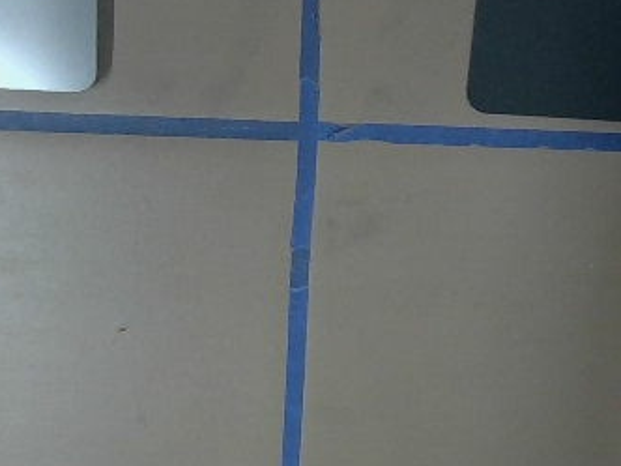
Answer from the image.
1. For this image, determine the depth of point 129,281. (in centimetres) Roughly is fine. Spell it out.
forty-six centimetres
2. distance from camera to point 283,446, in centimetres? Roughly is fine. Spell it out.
forty-eight centimetres
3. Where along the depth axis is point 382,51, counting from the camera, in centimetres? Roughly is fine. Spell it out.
forty-four centimetres
